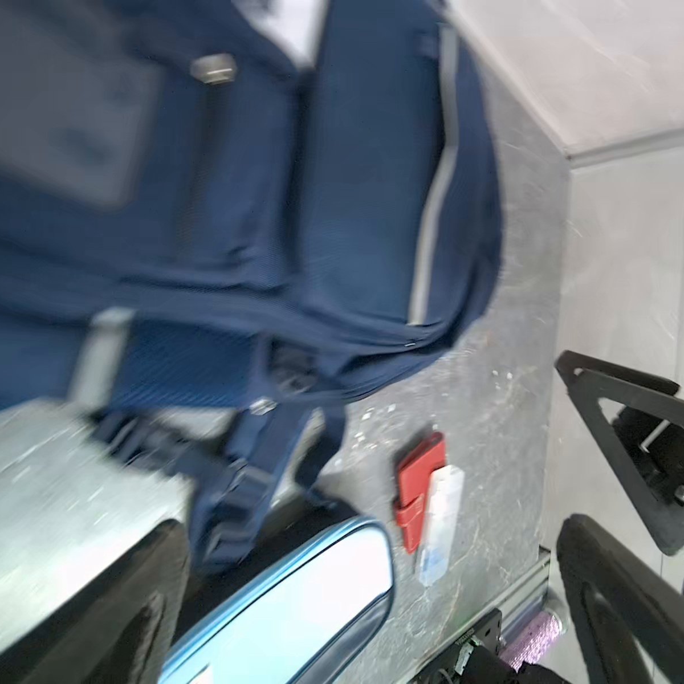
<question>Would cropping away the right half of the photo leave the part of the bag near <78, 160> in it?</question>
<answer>Yes.</answer>
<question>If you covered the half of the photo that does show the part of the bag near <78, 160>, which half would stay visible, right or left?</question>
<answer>Right.</answer>
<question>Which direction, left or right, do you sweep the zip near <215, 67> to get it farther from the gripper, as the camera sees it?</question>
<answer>Left.</answer>
